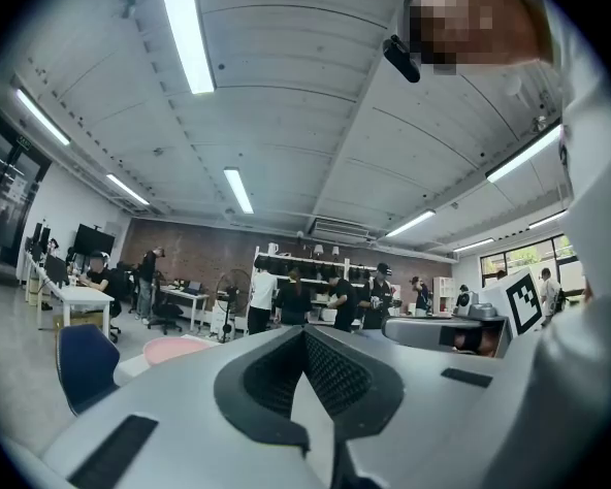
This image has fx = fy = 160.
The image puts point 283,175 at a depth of 2.34 metres.
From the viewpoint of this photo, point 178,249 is 3.45 metres away.
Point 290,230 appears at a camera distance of 3.97 metres.
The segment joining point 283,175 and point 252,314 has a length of 2.33 metres.
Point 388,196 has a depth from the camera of 2.50 metres.
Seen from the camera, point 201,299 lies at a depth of 3.21 metres.
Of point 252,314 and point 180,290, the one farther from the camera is point 180,290.
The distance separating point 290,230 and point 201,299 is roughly 2.80 metres.
